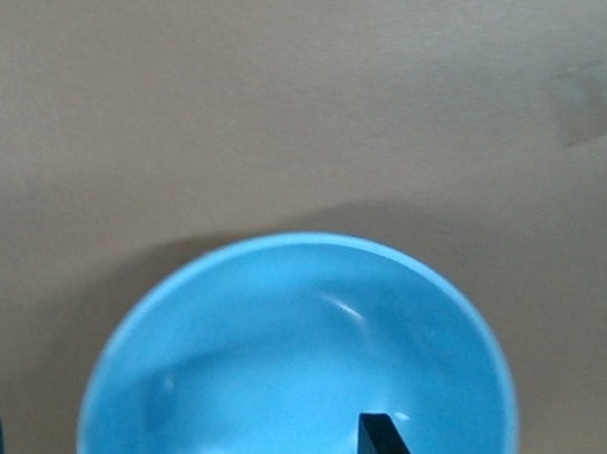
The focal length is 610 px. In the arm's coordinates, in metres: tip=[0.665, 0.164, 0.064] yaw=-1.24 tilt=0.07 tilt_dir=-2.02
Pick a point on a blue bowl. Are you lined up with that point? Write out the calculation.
Blue bowl: at (233, 384)
Going straight down, the gripper lands at: (185, 354)
Gap right in the image ≈ 0.018 m
Gap up in the image ≈ -0.013 m
Image right, in the arm's axes = (cos(yaw), sin(yaw)) = (cos(-1.24), sin(-1.24)) = (0.325, -0.946)
Image up, in the arm's axes = (-sin(yaw), cos(yaw)) = (0.946, 0.325)
Move = gap right × image right + gap up × image up = 0.018 × (0.325, -0.946) + (-0.013) × (0.946, 0.325) = (-0.006, -0.021) m
Target = tip + move = (0.665, 0.164) + (-0.006, -0.021) = (0.659, 0.143) m
Length of the move = √((-0.006)² + (-0.021)²) = 0.022 m
Lined up (within 0.02 m)? 0.022 ≥ 0.02, so no
